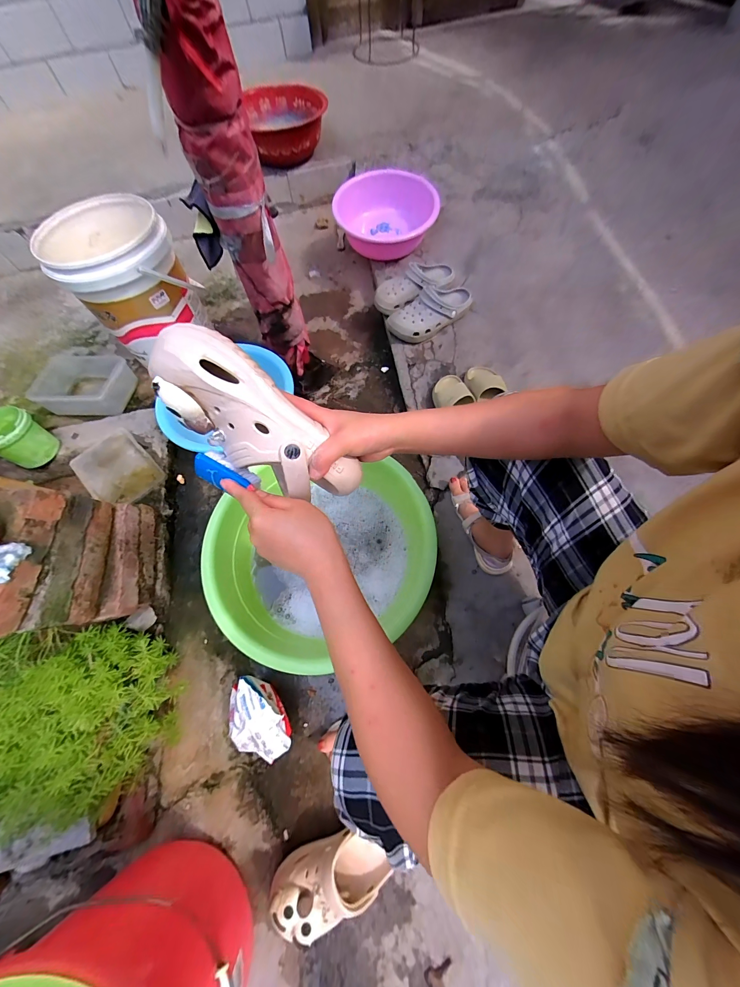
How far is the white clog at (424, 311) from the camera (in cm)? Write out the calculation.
Edge pixels: (393, 335), (464, 287)
Actual size ≈ 28.3 cm
Size in pixels = sqrt((464 - 393)^2 + (335 - 287)^2) = 86 px
Focal length ≈ 320 px
Depth = focal length * actual size / size in pixels = 320 * 28.3 / 86 = 105.3 cm
